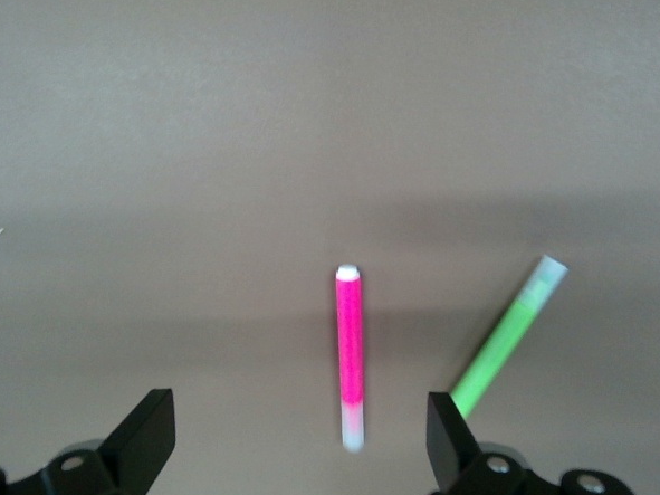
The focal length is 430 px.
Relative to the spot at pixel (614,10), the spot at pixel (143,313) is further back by 58 millimetres.
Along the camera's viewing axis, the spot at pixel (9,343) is 311 millimetres out.
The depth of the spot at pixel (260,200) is 278 millimetres.
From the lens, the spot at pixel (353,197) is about 274 millimetres away.
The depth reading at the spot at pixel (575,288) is 282 millimetres.
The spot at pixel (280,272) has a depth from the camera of 289 millimetres.
